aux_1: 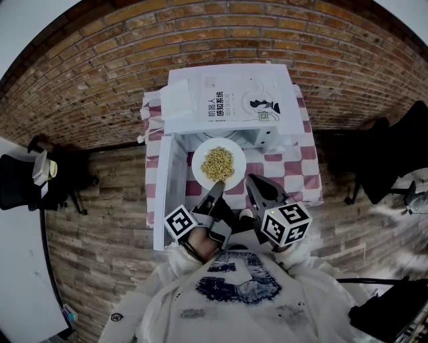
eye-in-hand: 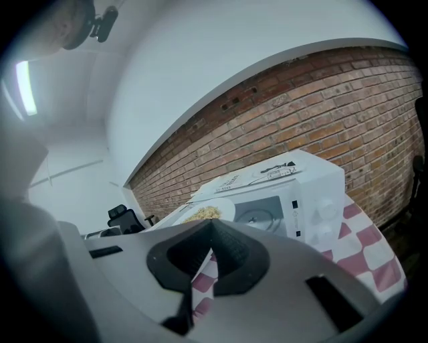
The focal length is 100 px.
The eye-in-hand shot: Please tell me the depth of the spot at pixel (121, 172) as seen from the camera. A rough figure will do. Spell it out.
one hundred forty-one centimetres
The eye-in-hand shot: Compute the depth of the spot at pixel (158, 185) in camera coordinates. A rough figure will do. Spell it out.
one hundred thirteen centimetres
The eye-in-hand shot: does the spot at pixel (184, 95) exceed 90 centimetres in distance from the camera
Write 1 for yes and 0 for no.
0
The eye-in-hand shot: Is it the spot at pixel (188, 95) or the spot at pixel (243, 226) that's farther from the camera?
the spot at pixel (188, 95)
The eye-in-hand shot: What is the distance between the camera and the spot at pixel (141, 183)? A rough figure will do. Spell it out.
one hundred thirty-seven centimetres
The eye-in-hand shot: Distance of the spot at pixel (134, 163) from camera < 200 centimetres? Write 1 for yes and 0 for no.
1
